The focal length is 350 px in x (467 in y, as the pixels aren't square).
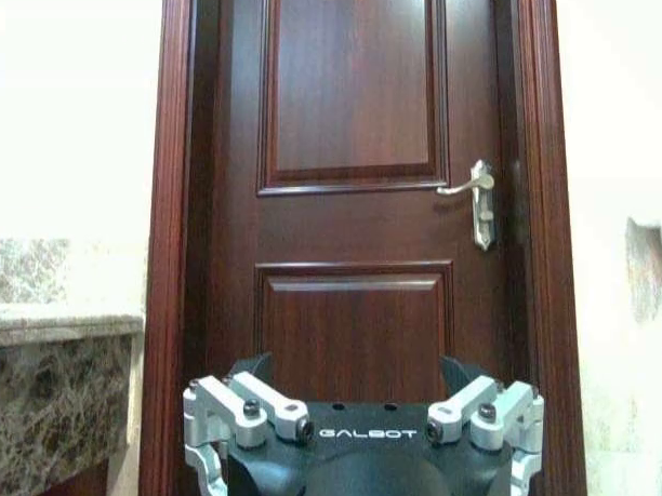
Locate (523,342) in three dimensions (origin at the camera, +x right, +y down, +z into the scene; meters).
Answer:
(0.371, 0.136, 0.662)

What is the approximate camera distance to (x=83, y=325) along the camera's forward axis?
1.878 feet

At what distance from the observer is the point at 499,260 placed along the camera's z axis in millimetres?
745

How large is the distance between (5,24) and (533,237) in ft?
4.173

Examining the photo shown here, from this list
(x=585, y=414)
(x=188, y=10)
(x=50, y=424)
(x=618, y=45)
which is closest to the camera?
(x=50, y=424)

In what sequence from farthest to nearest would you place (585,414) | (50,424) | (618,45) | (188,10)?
(188,10)
(618,45)
(585,414)
(50,424)

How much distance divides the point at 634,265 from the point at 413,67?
21.00 inches

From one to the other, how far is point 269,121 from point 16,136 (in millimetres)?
624

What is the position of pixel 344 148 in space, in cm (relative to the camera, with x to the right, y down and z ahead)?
(3.4, -17.7, 82.9)

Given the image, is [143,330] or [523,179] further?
[143,330]

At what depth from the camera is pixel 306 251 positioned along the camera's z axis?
2.689ft

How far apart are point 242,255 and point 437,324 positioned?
1.522 ft

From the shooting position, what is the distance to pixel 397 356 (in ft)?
2.511

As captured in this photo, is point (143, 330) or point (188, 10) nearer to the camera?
point (143, 330)

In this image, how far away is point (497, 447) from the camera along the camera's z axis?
0.408ft

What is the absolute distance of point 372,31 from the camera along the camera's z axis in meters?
0.844

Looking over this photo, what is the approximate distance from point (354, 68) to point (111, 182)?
23.70 inches

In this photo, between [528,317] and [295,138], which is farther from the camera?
[295,138]

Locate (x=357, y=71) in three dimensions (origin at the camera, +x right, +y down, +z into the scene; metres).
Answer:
(0.065, -0.319, 0.842)

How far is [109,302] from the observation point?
76.9 centimetres

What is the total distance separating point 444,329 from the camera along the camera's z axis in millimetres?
753

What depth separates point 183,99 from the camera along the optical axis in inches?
30.78

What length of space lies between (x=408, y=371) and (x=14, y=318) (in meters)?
0.667
